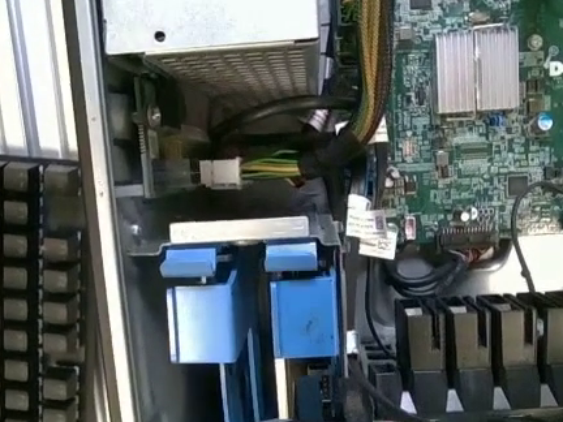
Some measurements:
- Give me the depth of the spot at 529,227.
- about 29.4 centimetres
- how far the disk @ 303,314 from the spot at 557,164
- about 20.4 centimetres
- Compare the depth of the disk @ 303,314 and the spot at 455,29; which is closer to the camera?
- the disk @ 303,314
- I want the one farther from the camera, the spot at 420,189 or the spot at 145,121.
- the spot at 420,189
